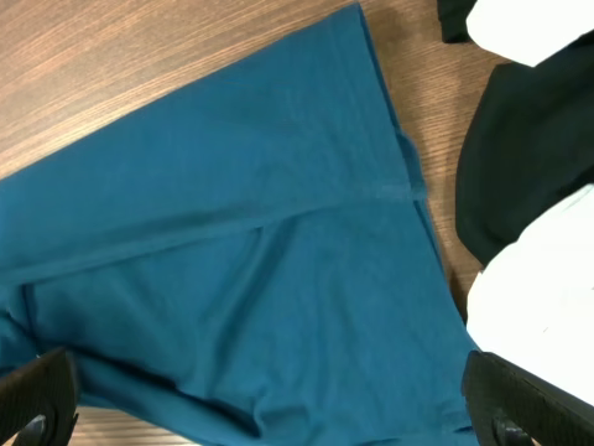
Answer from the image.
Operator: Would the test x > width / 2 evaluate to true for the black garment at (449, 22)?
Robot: Yes.
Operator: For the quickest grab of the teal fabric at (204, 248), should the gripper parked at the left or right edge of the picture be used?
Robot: Left.
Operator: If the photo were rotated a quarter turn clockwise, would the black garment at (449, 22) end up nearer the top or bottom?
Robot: Bottom.
